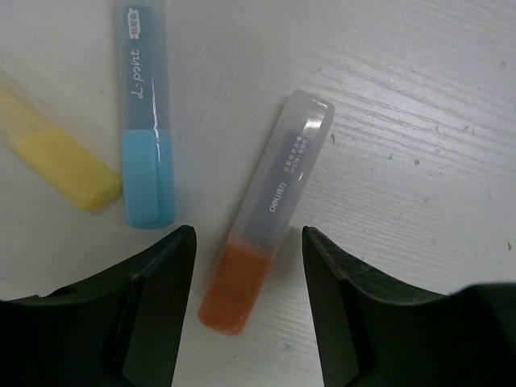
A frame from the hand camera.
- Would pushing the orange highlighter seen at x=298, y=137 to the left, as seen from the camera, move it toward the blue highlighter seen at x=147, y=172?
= yes
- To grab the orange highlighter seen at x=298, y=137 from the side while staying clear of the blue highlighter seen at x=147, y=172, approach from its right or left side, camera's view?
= right
